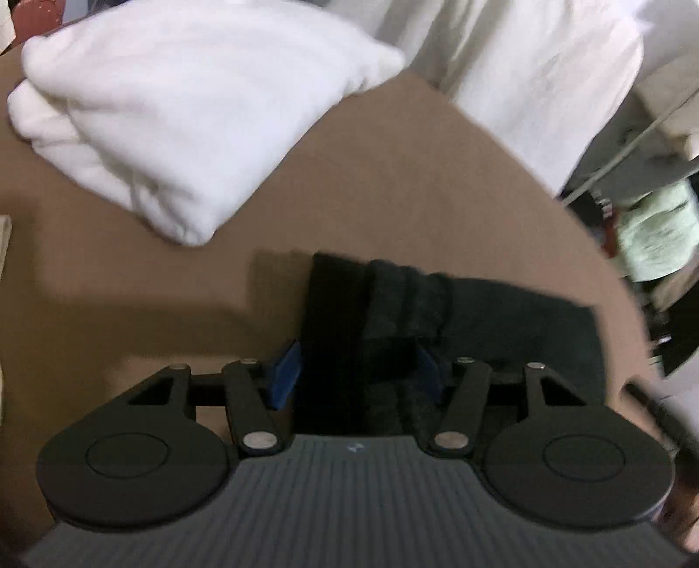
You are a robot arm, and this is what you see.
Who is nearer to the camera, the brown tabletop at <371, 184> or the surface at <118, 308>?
the surface at <118, 308>

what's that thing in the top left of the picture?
a folded white cloth

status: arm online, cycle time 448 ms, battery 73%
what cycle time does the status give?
448 ms

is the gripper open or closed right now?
it's open, with a gap between its two fingers.

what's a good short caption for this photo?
gripper over folded cloth on a table

